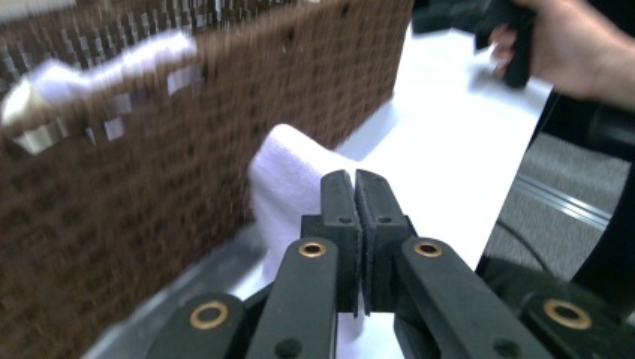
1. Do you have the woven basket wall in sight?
yes
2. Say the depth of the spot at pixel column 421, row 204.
approx. 23.8cm
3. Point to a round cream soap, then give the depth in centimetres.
can't see any round cream soap
